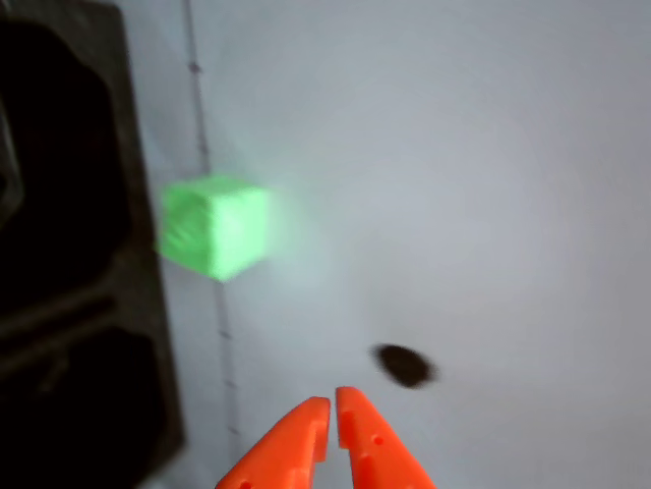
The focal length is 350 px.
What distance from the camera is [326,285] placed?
0.512 feet

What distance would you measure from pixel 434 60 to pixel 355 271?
0.08 m

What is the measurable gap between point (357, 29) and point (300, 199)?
6.4cm

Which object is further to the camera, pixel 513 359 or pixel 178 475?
pixel 178 475

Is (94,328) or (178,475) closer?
(94,328)

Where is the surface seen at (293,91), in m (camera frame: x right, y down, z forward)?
(-0.012, -0.061, 0.137)

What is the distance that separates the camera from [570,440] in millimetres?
125

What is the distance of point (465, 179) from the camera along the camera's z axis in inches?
4.62

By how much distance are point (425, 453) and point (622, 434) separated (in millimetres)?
74

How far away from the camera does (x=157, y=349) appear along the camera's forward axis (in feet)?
0.69

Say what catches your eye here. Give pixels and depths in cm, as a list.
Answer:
- dark mass (71, 256): 16.8 cm
- block (216, 226): 13.3 cm

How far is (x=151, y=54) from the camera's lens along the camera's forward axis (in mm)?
166

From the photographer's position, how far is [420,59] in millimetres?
114

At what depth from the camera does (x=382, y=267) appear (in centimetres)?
14.0

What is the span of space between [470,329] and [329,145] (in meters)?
0.09

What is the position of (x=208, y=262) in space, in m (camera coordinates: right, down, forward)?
(-0.046, 0.005, 0.141)

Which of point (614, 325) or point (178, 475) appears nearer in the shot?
point (614, 325)

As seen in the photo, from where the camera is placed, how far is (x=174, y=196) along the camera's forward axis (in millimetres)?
139
